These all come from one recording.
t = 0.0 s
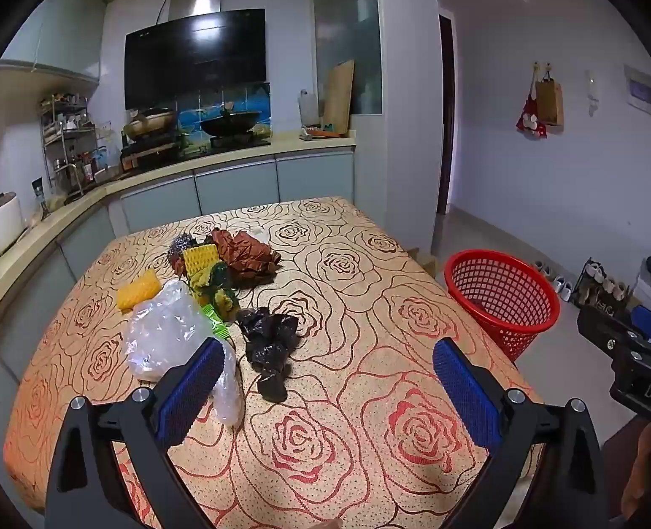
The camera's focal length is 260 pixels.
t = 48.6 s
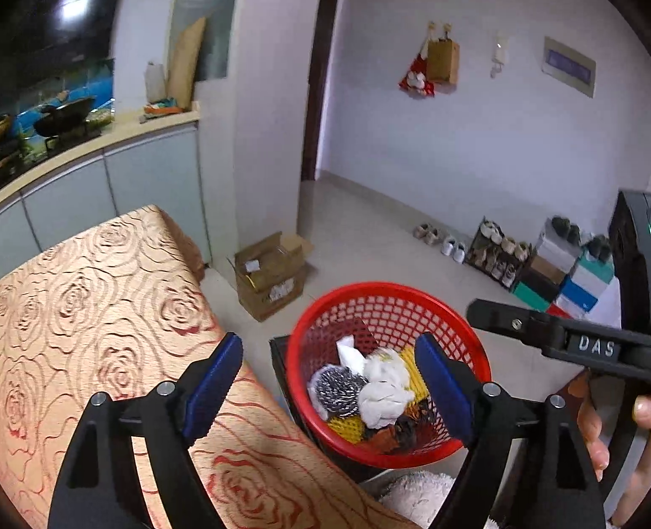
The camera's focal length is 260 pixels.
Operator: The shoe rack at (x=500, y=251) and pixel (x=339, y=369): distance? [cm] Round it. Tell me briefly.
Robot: Somewhere around 153cm.
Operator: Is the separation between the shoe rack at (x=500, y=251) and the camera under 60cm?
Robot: nope
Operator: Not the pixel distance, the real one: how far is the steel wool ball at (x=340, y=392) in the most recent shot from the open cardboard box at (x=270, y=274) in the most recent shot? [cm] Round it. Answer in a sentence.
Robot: I get 76cm.
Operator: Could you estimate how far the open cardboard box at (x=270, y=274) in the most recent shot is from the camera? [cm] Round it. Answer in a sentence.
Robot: The open cardboard box at (x=270, y=274) in the most recent shot sits about 97cm away.
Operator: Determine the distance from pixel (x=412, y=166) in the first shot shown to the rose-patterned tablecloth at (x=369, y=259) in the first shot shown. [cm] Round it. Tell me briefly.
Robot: Roughly 81cm.
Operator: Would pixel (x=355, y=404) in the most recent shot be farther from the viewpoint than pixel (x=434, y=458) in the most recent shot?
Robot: yep
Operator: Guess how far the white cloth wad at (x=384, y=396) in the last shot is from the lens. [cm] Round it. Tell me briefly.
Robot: 22cm, roughly.
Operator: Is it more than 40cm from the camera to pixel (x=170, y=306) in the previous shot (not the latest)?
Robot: nope
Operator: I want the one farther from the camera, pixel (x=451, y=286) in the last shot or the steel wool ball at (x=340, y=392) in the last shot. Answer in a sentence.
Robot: My answer is pixel (x=451, y=286) in the last shot.
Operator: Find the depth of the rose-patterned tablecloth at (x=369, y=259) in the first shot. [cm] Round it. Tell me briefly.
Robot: Around 39cm.
